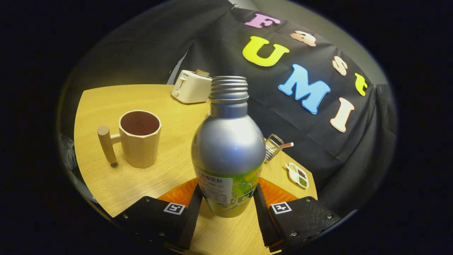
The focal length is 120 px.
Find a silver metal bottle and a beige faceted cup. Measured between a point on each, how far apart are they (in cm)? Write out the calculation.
Silver metal bottle: pixel (228, 141), depth ≈ 7.5 cm
Beige faceted cup: pixel (140, 141), depth ≈ 14.8 cm
Offset across the image ≈ 14.5 cm
Depth offset = 14.8 - 7.5 = 7.3 cm
Straight-line distance = √(offset across the image² + depth offset²) = √(14.5² + 7.3²) = 16.2 cm
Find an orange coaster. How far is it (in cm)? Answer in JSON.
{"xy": [177, 193], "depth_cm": 9.3}
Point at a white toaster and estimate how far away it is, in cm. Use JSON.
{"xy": [190, 86], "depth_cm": 47.4}
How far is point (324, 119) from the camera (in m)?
0.557
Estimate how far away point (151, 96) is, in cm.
48.0
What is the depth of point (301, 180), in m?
0.390
